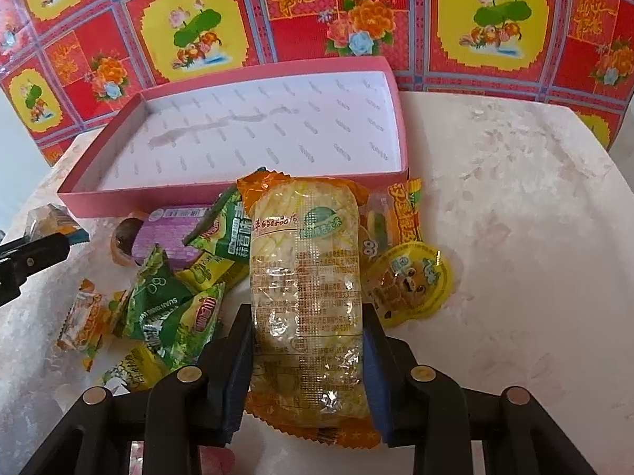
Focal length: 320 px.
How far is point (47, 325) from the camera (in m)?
0.17
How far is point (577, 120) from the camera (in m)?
0.22
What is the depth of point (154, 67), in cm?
30.0
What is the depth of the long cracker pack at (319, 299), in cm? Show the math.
True size ~ 3.7 cm
Opposite edges: (251, 299), (360, 299)
Size in the image = 360 - 251 = 109 px
Depth = focal length * true size / size in the image = 320 * 3.7 / 109 = 10.9 cm
